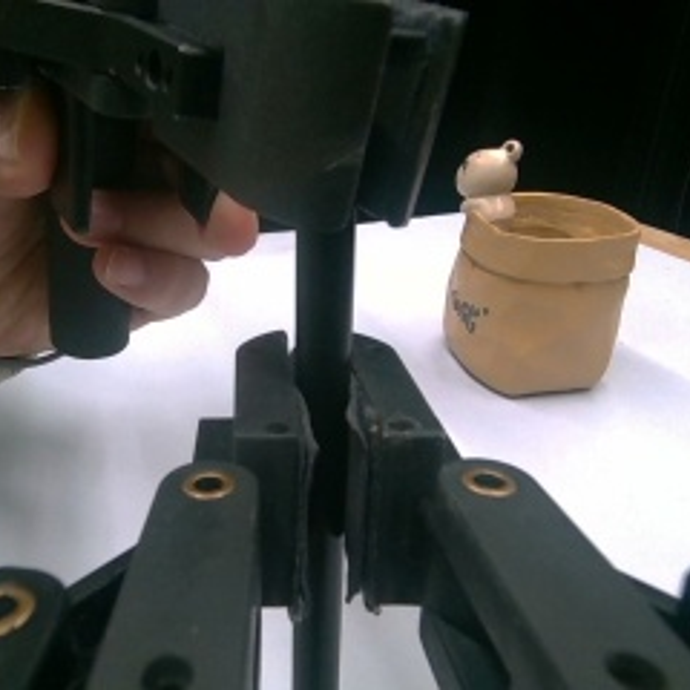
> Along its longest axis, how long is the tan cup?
Estimated 0.101 meters.
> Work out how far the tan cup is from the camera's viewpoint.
It's 0.255 meters away.
